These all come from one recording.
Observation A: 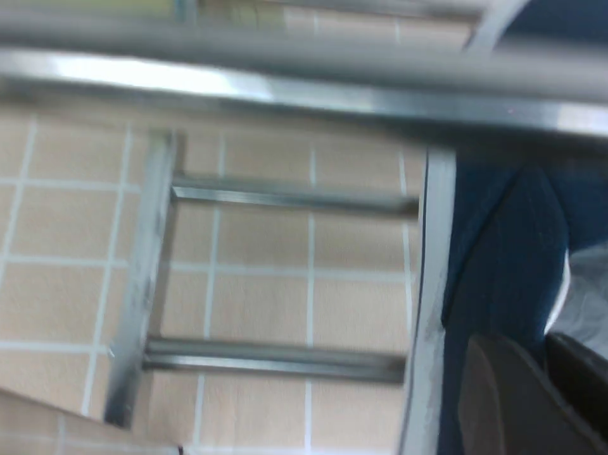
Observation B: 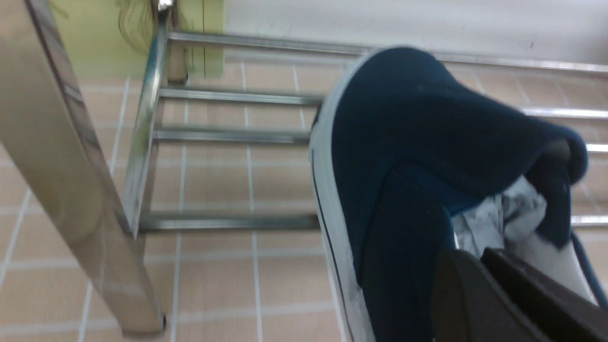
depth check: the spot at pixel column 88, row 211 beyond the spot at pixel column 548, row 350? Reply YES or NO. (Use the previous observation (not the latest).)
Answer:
YES
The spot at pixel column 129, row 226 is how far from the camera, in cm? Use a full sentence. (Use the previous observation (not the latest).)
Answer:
Looking through the camera, the spot at pixel column 129, row 226 is about 28.3 cm away.
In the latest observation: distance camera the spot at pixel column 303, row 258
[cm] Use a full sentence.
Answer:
The picture puts the spot at pixel column 303, row 258 at a depth of 28.4 cm.
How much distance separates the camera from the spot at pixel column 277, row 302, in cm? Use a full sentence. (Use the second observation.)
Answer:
The spot at pixel column 277, row 302 is at a depth of 26.1 cm.
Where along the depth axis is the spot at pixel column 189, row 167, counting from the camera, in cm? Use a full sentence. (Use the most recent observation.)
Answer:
The camera is separated from the spot at pixel column 189, row 167 by 31.9 cm.
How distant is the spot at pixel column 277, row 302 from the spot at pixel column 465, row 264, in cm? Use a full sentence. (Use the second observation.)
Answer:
The real-world distance between the spot at pixel column 465, row 264 and the spot at pixel column 277, row 302 is approximately 17.6 cm.
